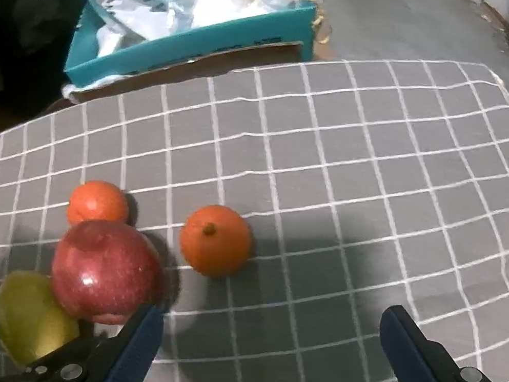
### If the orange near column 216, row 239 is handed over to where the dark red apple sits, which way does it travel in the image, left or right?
left

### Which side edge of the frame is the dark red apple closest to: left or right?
left

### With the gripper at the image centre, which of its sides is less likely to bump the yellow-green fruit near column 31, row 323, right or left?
right

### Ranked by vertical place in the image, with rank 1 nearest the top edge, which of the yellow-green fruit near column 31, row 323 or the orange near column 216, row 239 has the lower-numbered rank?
the orange

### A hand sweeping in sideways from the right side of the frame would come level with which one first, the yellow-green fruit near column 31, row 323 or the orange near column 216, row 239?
the orange

